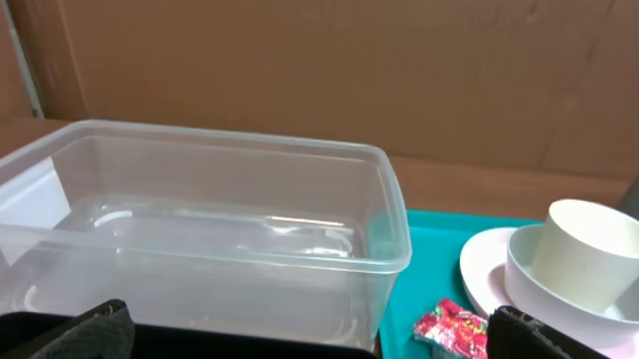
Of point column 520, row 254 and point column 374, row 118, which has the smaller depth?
Point column 520, row 254
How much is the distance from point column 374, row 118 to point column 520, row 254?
12.6 inches
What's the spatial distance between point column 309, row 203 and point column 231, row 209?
3.5 inches
